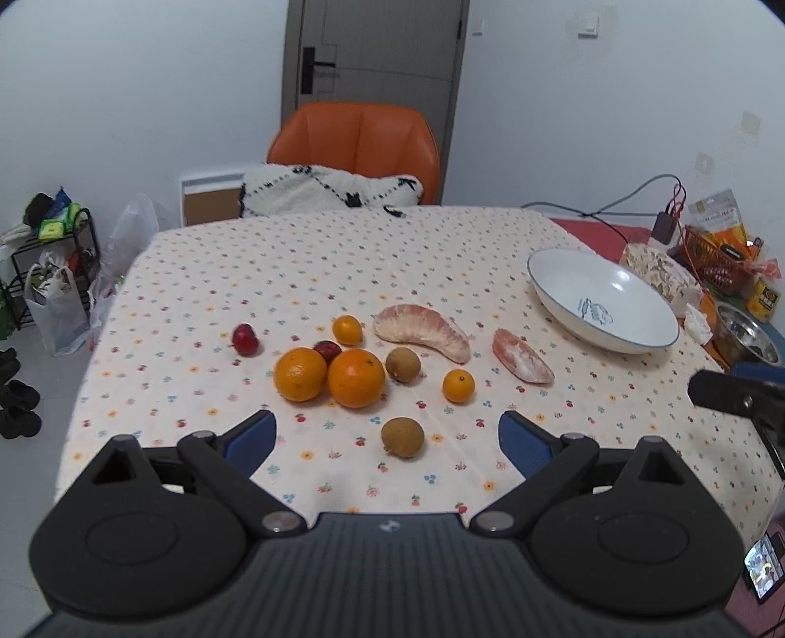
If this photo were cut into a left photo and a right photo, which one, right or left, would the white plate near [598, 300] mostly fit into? right
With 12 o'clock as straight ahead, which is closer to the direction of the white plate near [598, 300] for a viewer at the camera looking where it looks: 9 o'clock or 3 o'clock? 3 o'clock
